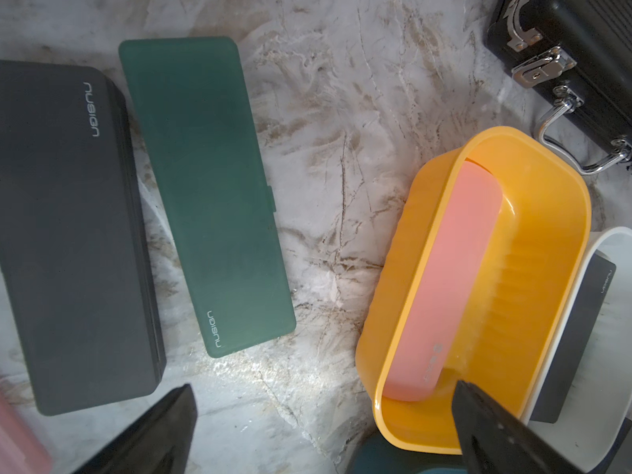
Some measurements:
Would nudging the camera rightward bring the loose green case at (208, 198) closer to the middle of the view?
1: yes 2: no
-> 2
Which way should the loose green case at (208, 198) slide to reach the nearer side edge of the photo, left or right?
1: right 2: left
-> 2
